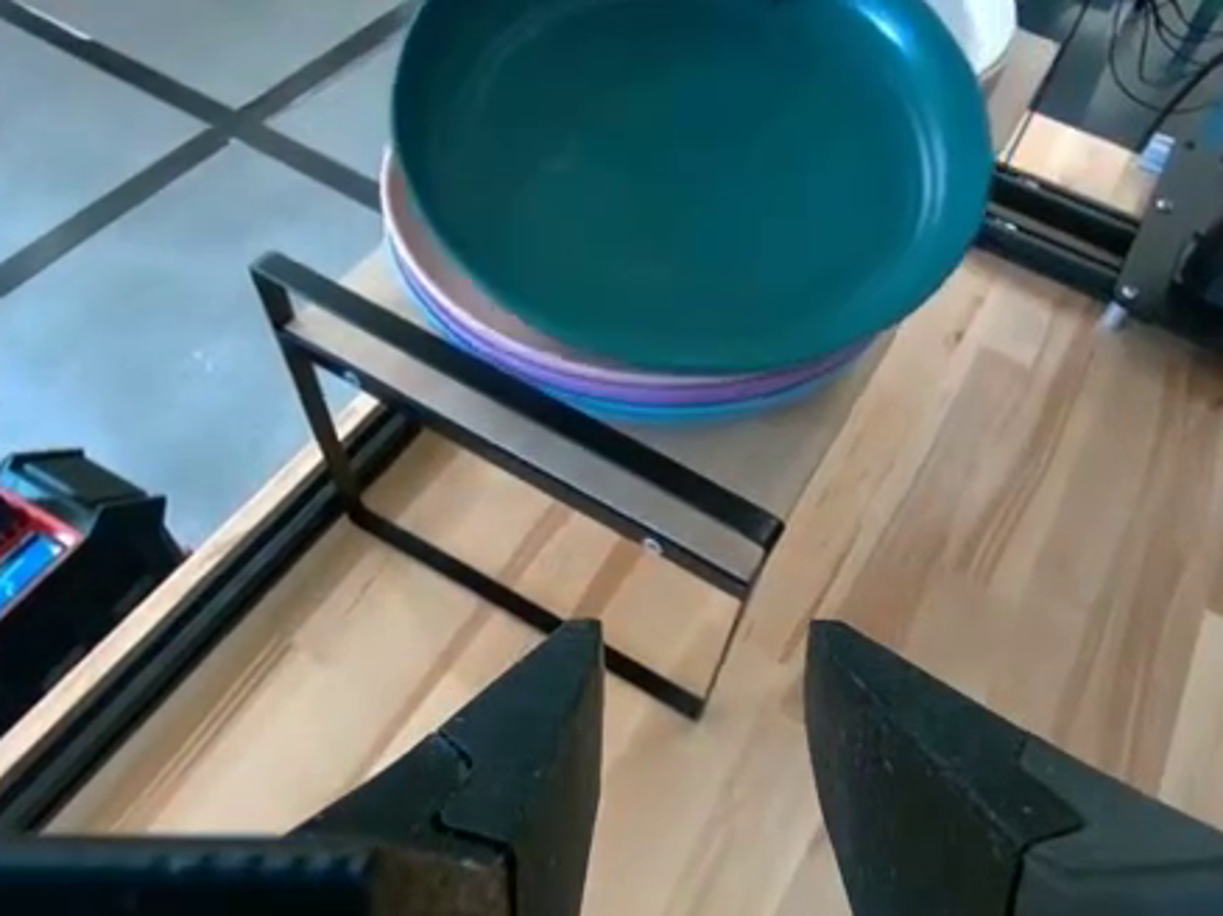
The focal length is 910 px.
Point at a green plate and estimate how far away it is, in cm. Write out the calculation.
Location: (699, 160)
Opposite edges: (411, 184), (987, 184)
Apparent size = 987 - 411 = 576 px
Actual size ≈ 19.4 cm
Distance from the camera = focal length × actual size / apparent size = 910 × 19.4 / 576 = 30.6 cm
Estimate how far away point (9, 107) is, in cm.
195.4
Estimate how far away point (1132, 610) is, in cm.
47.4
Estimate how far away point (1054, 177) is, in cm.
66.8
